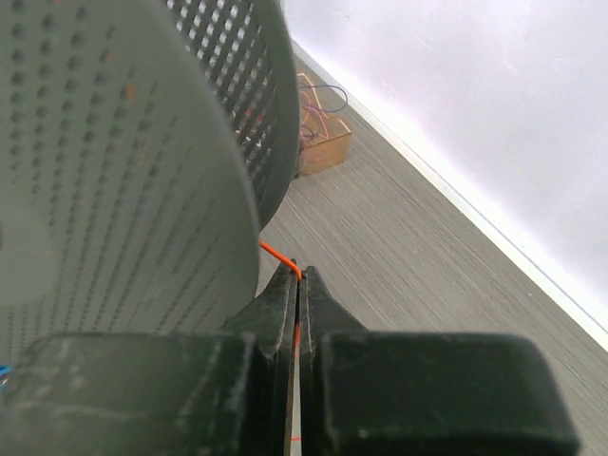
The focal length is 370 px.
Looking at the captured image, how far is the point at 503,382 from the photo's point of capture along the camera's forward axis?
0.105ft

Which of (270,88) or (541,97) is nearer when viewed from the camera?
(270,88)

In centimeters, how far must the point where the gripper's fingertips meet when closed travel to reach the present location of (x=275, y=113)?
6.2

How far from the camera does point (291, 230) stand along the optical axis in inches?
20.72

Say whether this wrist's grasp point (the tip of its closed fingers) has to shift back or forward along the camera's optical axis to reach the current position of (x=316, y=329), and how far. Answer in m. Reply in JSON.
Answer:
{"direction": "back", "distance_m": 0.067}

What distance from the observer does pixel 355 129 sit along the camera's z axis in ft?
2.112

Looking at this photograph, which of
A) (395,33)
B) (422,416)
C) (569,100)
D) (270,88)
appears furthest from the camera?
(395,33)

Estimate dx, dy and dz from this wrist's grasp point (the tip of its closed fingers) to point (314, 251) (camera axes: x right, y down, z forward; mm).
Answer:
(16, 14, 361)

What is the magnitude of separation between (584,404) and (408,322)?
214 mm

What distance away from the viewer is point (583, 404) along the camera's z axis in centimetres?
42.3

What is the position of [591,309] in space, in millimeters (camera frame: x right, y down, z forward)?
(379, 108, 487)

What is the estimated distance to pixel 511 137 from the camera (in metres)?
0.477

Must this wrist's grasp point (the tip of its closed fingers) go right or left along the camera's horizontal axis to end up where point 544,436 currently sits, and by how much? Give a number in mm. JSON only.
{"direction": "right", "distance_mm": 22}

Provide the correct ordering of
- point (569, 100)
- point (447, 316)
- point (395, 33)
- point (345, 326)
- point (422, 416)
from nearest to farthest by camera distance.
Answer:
point (422, 416) → point (345, 326) → point (569, 100) → point (447, 316) → point (395, 33)

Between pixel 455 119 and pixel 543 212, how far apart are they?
0.176m

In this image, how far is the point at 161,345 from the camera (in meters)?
0.034

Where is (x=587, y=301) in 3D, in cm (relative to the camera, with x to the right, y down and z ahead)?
(37.5, 9.8, 48.9)

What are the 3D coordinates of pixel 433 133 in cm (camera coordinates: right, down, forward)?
(20.3, -14.9, 58.7)

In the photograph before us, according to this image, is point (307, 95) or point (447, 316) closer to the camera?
point (447, 316)

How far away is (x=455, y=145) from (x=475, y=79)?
4.17 inches

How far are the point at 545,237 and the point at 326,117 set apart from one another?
363 mm

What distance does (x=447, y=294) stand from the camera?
19.15 inches

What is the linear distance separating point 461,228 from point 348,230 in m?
0.168

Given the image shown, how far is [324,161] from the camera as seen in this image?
22.50 inches

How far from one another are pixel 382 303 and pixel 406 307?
0.100 feet

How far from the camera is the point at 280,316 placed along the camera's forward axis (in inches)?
3.58

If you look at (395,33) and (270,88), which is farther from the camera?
(395,33)
